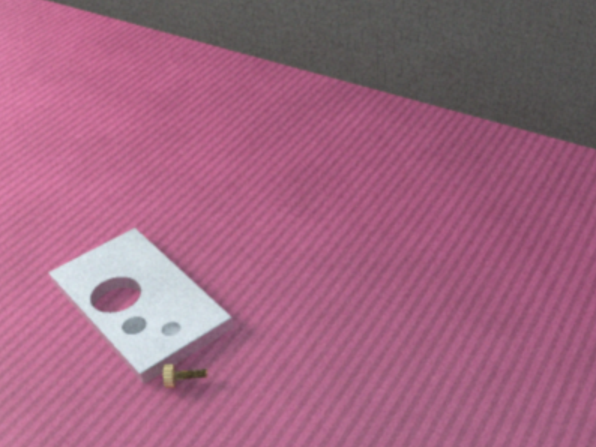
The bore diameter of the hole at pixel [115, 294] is 3 cm.
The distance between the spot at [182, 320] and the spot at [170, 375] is 5 cm.
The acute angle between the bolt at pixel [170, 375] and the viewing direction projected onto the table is 88 degrees.
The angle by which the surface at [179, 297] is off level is 0 degrees.
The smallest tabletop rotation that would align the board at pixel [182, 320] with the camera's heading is 36 degrees.
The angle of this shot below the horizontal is 41 degrees.
